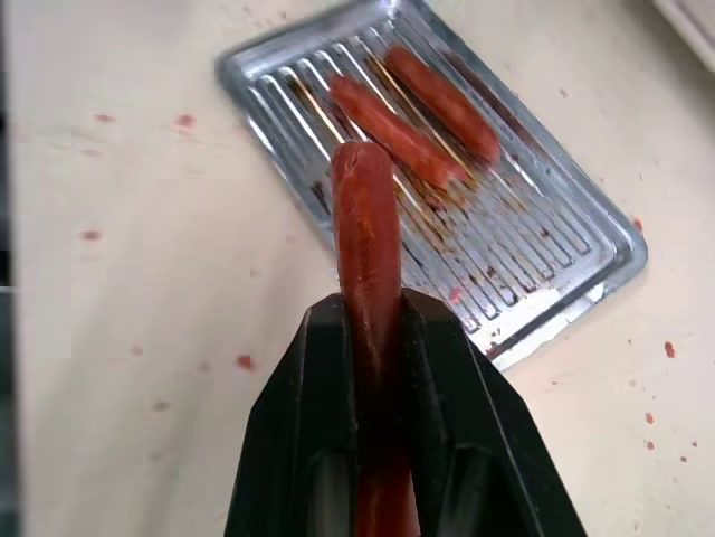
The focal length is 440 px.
the sausage located at (x=366, y=223) distance from viewpoint: 9.0 cm
estimated depth of pixel (x=181, y=309): 23.1 cm
farther one between pixel (x=263, y=265) and pixel (x=707, y=99): pixel (x=707, y=99)
pixel (x=418, y=44) depth: 26.9 cm
which nearer pixel (x=111, y=404) or pixel (x=547, y=114): pixel (x=111, y=404)
